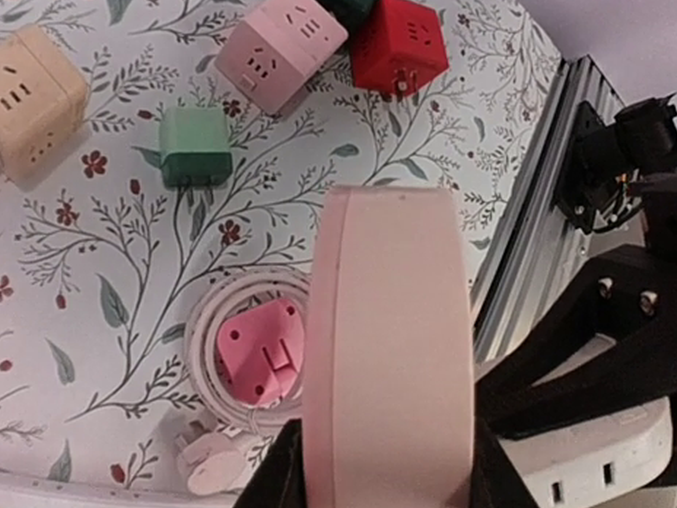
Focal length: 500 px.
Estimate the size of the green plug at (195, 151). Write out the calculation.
Actual size: about 4.8 cm
Edge pixels: (193, 109), (197, 186)
Apparent size = sqrt((197 - 193)^2 + (186 - 109)^2) = 77 px
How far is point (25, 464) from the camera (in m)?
0.189
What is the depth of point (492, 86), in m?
0.523
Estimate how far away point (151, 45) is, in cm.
30.9
